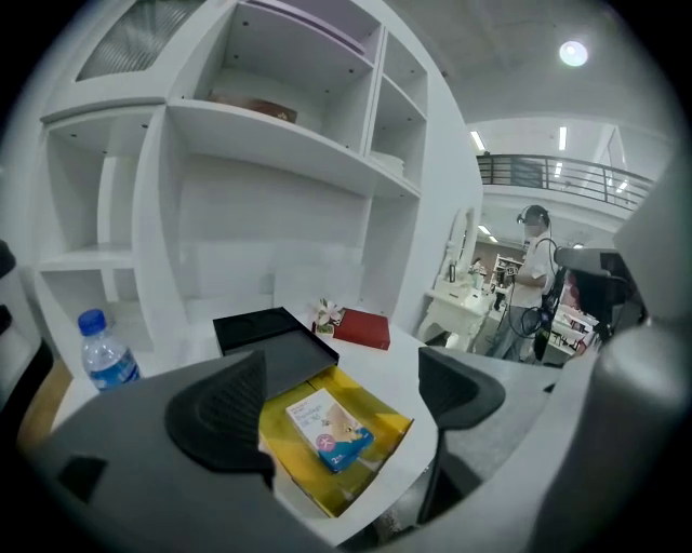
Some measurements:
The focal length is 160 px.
Depth to point 267,283, please. Round it. Say it as you would aloud.
Fifty-five centimetres.
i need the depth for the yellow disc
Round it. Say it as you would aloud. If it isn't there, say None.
None
which one closer to camera, point 420,251 or the open yellow container? If it isn't there, say None.
The open yellow container.
Is there a red box in this image? True or false?
True.
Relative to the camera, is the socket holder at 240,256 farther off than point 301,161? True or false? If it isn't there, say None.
None
